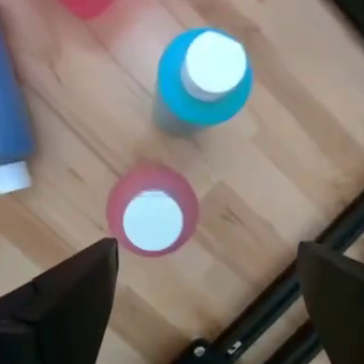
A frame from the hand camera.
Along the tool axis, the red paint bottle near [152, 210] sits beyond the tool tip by 5 centimetres.
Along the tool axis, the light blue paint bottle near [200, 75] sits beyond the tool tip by 6 centimetres.
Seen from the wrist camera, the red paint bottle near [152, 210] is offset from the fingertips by 2 centimetres to the left.
